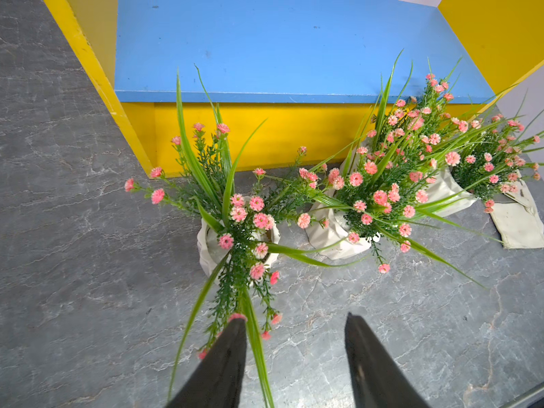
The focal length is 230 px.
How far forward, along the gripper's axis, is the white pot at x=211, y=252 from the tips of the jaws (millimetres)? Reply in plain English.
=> Depth-wise, along the approach, the white pot at x=211, y=252 lies in front of the fingers by 117 mm.
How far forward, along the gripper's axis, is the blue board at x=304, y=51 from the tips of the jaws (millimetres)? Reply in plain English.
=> Depth-wise, along the approach, the blue board at x=304, y=51 lies in front of the fingers by 256 mm.
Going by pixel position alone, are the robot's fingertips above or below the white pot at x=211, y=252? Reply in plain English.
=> The robot's fingertips appear below the white pot at x=211, y=252 in the frame.
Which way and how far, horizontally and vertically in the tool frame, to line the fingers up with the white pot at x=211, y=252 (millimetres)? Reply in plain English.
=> The alignment correction needed for the white pot at x=211, y=252 in gripper coordinates is 79 mm to the left and 56 mm down.
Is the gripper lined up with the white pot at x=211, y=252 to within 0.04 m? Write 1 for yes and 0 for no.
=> 0
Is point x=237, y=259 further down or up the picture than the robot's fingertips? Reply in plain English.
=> Point x=237, y=259 is further up in the picture.
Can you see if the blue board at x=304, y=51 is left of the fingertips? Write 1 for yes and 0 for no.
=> 0
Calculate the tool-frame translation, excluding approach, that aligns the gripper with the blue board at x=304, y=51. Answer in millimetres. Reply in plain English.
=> In the gripper's frame, pointing the fingers straight at the blue board at x=304, y=51 calls for a shift of 14 mm to the right and 113 mm up.
